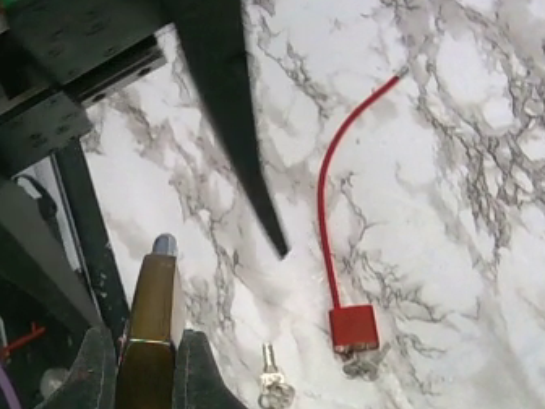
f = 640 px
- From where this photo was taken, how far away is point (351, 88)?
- It's about 60.9 cm away.
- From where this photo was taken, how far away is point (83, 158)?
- It's about 62.3 cm away.
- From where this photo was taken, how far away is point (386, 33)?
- It's about 63.4 cm away.
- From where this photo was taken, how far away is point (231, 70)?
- It's about 19.1 cm away.
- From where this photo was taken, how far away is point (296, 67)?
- It's about 63.2 cm away.
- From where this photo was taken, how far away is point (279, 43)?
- It's about 65.0 cm away.
